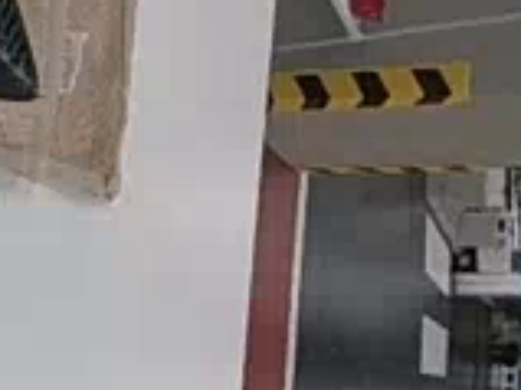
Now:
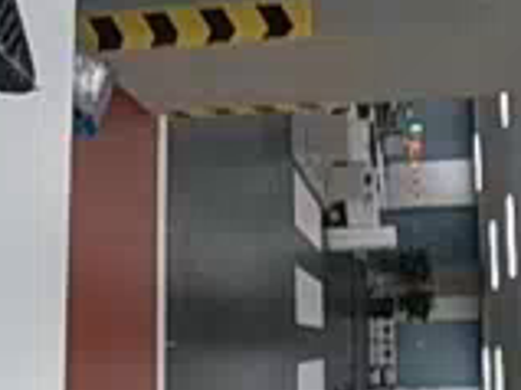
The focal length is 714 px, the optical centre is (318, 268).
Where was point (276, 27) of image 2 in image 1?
[433, 93]
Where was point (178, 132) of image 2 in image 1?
[316, 184]
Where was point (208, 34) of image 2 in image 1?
[359, 98]
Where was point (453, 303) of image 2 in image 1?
out of view
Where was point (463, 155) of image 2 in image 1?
out of view
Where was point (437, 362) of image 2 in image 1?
out of view
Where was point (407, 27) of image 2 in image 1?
out of view
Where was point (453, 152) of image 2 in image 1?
out of view
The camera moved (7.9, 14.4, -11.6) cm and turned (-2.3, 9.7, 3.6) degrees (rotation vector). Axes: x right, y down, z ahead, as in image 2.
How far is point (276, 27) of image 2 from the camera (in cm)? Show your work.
In image 1: (433, 93)
Lens distortion: small
Corrected for the turn = (433, 93) rotated by (2.3, -9.7, -3.6) degrees = (300, 61)
Disparity in y = 61 − 27 = 34 px
Pixels from centre = 61 − 268 = -207 px
Depth = (focal length × move down − pixels from centre × move ahead) ÷ disparity = (714 × 14.4 − (-207) × (-11.6)) ÷ 34 = (10281.6 − 2401.2) ÷ 34 = 7880.4 ÷ 34 = 231.8 cm
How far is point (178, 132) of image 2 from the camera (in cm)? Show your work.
In image 1: (316, 184)
Lens distortion: small
Corrected for the turn = (316, 184) rotated by (2.3, -9.7, -3.6) degrees = (187, 157)
Disparity in y = 157 − 132 = 25 px
Pixels from centre = 157 − 268 = -111 px
Depth = (focal length × move down − pixels from centre × move ahead) ÷ disparity = (714 × 14.4 − (-111) × (-11.6)) ÷ 25 = (10281.6 − 1287.6) ÷ 25 = 8994 ÷ 25 = 359.8 cm
